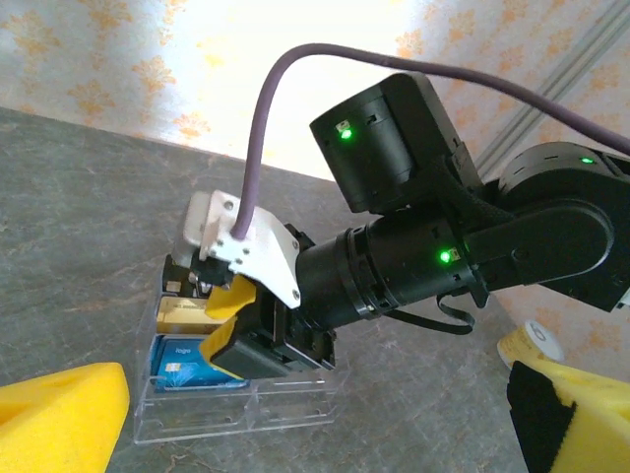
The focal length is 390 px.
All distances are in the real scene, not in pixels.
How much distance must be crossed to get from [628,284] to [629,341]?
0.615 metres

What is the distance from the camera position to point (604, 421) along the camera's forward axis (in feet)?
0.206

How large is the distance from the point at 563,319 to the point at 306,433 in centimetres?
58.3

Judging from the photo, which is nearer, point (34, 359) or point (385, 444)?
point (34, 359)

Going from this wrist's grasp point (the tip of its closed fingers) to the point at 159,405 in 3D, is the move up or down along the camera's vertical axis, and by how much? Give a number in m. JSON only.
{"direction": "down", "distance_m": 0.113}

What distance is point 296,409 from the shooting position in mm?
398

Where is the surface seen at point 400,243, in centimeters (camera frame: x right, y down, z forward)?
(5.0, 0.4, 21.6)

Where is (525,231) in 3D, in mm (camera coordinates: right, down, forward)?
(96, -3, 172)

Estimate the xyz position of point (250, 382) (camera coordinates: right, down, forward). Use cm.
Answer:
(-5.6, 13.7, 36.3)

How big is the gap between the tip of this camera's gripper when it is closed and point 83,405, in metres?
0.050

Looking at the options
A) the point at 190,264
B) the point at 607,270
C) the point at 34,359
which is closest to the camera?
the point at 607,270

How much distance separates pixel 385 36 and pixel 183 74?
1.047ft

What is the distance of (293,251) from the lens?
0.257 metres

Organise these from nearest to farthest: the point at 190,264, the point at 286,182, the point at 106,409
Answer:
1. the point at 106,409
2. the point at 190,264
3. the point at 286,182

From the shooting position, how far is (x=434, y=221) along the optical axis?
0.680ft

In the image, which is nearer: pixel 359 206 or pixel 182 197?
pixel 359 206

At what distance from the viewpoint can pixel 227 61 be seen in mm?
566

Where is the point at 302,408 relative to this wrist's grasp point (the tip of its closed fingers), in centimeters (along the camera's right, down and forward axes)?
(-0.9, 14.3, 30.9)

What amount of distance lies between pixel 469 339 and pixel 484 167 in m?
0.428

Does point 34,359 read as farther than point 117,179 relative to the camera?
No

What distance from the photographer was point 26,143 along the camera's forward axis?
47.5 cm

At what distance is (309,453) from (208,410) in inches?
4.23

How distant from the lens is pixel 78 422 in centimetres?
7.9

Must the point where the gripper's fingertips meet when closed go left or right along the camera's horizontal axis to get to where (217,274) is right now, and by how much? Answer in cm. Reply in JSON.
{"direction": "left", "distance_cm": 5.2}

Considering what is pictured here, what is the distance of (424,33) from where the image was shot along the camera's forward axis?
62.9 centimetres

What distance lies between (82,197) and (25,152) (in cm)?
9.3

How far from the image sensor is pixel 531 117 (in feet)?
2.622
